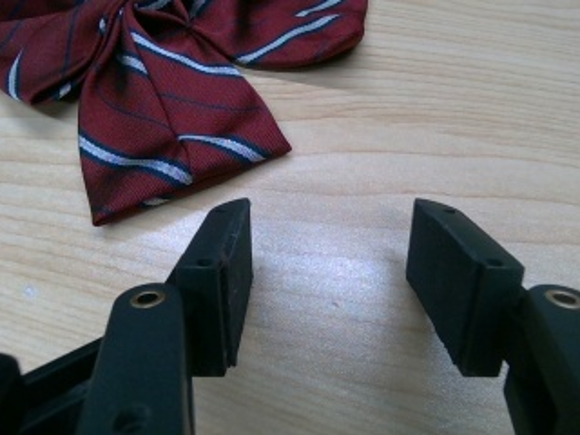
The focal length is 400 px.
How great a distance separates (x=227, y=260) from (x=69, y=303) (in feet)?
0.208

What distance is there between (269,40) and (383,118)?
5.5cm

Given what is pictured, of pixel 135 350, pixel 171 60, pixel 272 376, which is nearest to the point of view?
pixel 135 350

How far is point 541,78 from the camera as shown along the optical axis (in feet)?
0.489

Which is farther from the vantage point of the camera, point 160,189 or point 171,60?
point 171,60

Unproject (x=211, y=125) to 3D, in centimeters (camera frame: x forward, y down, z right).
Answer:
(13.0, -3.0, -2.6)

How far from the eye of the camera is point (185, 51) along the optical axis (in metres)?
0.148

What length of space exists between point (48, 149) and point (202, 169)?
0.058 meters

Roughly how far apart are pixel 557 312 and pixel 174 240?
0.314 ft

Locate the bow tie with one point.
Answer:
(160, 89)

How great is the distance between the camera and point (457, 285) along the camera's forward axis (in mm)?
73

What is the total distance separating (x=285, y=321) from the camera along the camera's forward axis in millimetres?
106

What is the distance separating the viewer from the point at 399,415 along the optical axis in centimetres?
9.4

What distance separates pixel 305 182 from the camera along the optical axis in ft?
0.417

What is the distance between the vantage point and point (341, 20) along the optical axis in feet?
0.510

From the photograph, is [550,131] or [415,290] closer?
[415,290]

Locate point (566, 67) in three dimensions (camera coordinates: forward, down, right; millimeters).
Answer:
(152, -59, 109)

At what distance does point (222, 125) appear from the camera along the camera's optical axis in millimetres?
130
